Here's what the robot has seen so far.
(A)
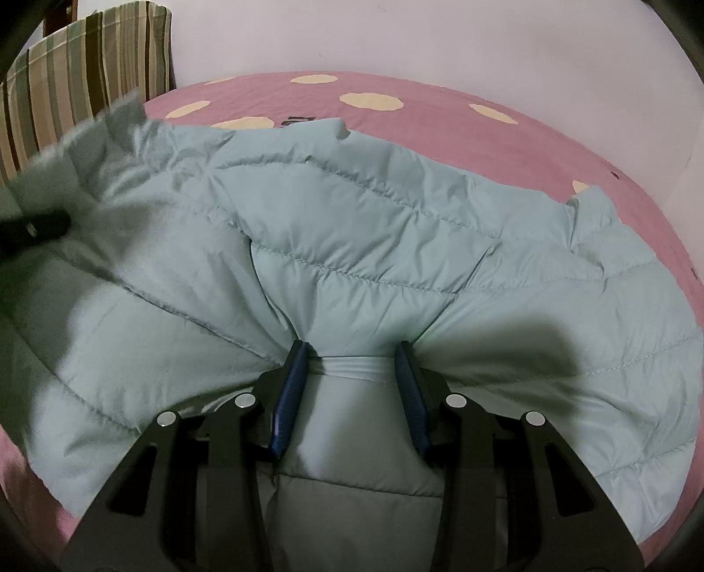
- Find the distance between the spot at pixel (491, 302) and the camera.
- ~4.7 in.
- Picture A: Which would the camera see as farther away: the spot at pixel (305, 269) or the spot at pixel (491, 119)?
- The spot at pixel (491, 119).
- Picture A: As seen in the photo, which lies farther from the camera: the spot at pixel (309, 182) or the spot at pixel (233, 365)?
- The spot at pixel (309, 182).
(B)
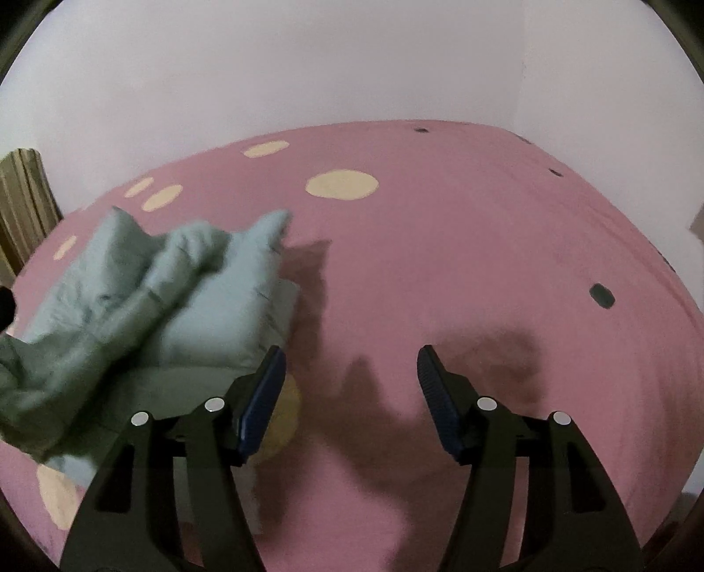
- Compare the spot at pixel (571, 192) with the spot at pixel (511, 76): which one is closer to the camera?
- The spot at pixel (571, 192).
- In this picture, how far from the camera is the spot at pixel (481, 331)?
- ~6.6 in.
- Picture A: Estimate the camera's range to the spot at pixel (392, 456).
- ~3.1 in.
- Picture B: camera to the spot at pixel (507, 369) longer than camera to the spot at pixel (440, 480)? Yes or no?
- Yes.
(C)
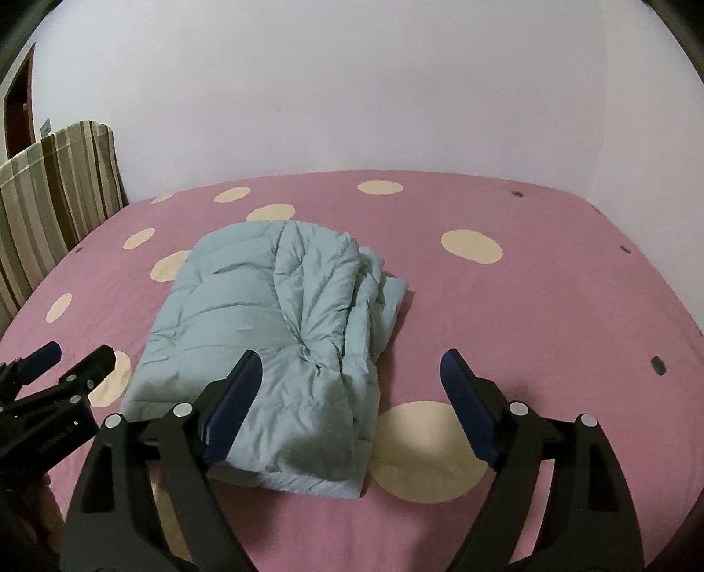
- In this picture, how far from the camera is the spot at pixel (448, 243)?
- ~14.1 in.
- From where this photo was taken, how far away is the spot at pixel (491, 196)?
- ~19.7 in.
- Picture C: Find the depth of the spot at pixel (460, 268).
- ~12.5 in.
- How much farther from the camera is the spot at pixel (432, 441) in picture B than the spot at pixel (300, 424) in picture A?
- 1.2 in.
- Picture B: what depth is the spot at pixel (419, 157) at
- ~14.5 in.
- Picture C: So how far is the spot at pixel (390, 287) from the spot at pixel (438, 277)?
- ~2.9 in.
